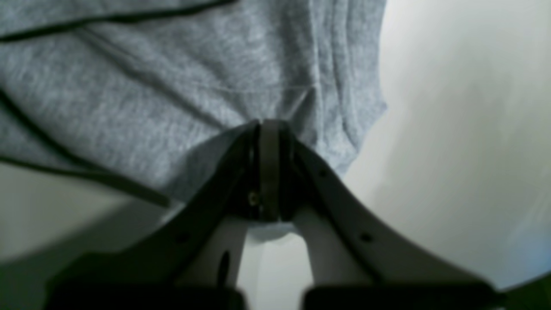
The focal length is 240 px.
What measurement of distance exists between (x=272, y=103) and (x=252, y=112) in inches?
0.42

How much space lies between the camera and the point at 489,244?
21.4 centimetres

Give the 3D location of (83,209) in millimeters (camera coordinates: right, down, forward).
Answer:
(-91, 25, 110)

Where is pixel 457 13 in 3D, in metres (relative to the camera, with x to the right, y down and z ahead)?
(0.099, -0.078, 0.127)

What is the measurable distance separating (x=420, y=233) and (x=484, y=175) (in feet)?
0.23

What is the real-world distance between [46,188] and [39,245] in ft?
0.10

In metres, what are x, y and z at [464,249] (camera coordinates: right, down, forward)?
(0.163, 0.082, 0.203)

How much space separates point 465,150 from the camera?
6.44 inches

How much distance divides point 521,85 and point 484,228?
0.393 ft

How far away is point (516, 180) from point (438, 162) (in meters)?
0.11

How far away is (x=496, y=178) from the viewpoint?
187 millimetres

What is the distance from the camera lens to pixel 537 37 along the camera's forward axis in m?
0.15

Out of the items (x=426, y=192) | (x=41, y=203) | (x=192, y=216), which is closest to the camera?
(x=192, y=216)

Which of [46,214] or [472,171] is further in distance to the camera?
[472,171]

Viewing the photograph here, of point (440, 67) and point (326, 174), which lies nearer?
point (326, 174)

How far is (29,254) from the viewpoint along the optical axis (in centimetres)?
10.7

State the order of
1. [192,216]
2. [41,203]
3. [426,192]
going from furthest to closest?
[426,192] > [41,203] > [192,216]

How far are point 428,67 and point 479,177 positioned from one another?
10.6cm

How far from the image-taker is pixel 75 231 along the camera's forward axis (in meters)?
0.11

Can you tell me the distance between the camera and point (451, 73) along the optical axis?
0.456 feet

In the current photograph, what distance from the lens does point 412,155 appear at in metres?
0.15

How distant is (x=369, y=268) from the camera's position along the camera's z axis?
0.05m

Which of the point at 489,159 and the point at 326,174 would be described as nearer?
the point at 326,174
